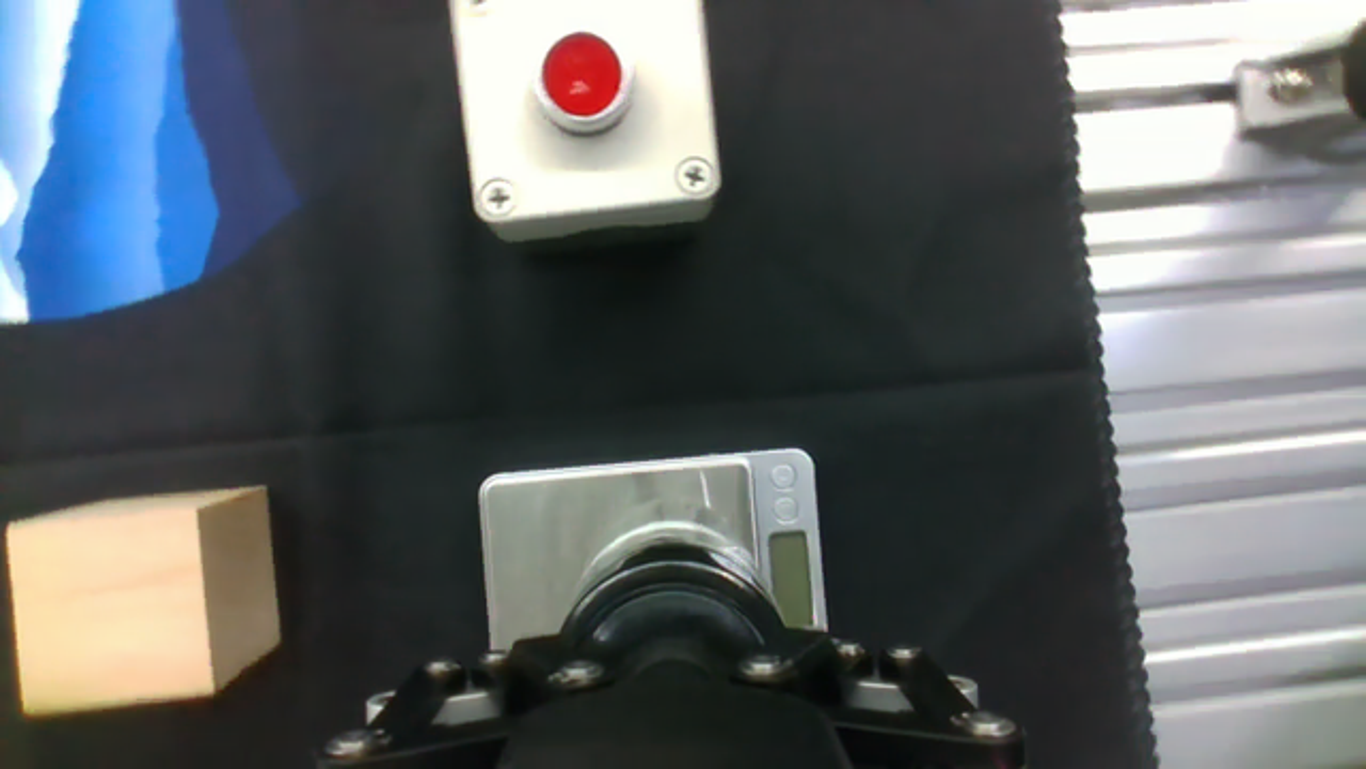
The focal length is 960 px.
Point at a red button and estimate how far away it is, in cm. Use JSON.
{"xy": [581, 73], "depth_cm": 28.0}
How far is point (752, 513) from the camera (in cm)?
36.8
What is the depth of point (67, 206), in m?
0.367
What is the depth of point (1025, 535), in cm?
38.2
